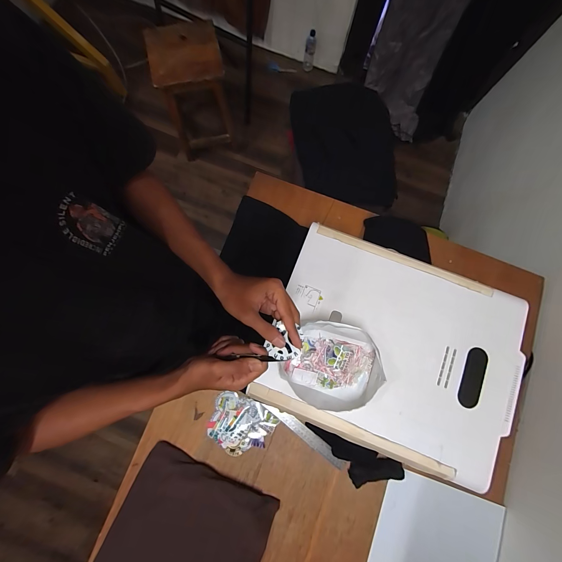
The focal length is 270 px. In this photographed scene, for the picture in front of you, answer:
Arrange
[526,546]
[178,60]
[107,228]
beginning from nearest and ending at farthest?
[107,228], [526,546], [178,60]

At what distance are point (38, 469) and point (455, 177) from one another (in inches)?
113.27

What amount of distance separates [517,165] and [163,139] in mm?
2038

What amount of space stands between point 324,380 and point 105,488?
59.05 inches

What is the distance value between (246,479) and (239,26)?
2.206m

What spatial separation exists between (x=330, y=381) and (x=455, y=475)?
29.5 centimetres

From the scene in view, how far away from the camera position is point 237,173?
1650 millimetres

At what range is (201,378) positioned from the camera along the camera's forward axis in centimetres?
37.7

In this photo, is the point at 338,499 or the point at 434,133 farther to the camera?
the point at 434,133

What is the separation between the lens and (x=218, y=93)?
125.6 cm

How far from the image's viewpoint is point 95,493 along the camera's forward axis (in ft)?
4.367

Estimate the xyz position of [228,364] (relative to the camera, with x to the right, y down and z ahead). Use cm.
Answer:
(-7.4, 11.7, 37.7)

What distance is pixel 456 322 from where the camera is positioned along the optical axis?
22.78 inches

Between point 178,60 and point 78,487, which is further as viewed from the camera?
point 78,487

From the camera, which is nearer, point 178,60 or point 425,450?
point 425,450

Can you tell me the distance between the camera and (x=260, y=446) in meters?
0.676

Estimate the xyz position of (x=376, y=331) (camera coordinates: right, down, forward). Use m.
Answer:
(0.203, 0.108, 0.572)

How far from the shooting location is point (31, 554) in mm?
1304

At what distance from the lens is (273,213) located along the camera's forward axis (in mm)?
756

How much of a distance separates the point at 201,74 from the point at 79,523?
85.62 inches

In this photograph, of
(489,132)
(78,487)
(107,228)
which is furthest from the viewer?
(489,132)

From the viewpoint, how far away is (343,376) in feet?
1.771

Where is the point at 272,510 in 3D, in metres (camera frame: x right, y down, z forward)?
(-0.019, 0.533, 0.628)
